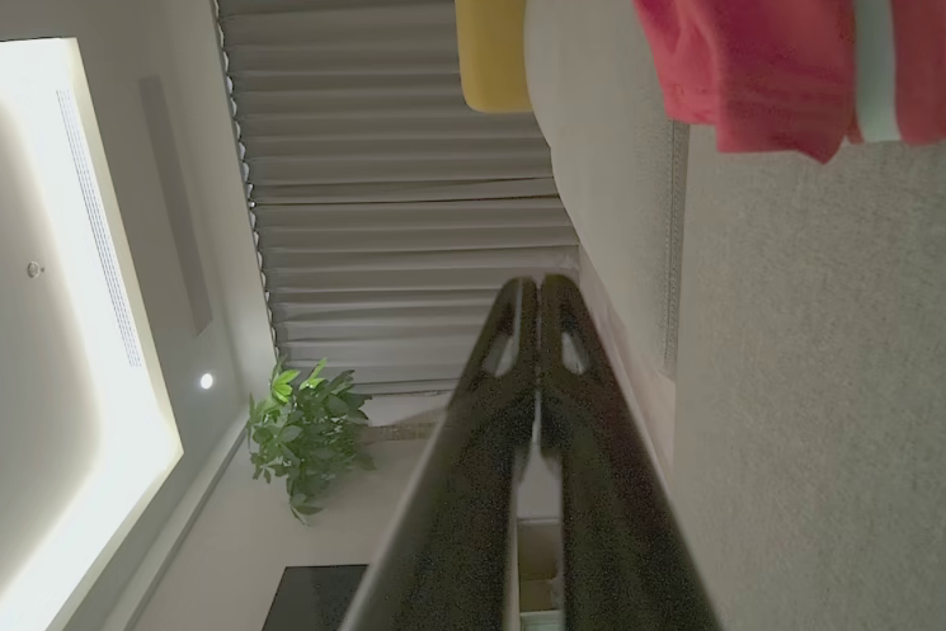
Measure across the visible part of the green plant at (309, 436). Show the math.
Real size ≈ 72.2 cm
Endpoints: (305, 374), (314, 511)
Size in the image = √((314 - 305)² + (511 - 374)²) = 137 px
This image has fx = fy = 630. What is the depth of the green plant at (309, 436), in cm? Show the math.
Depth = focal length · real size / size in the image = 630 · 72.2 / 137 = 332.0 cm
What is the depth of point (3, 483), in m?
2.42
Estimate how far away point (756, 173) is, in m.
0.27
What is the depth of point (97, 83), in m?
2.81
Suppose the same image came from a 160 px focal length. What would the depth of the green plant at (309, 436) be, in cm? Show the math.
Depth = focal length · real size / size in the image = 160 · 72.2 / 137 = 84.3 cm
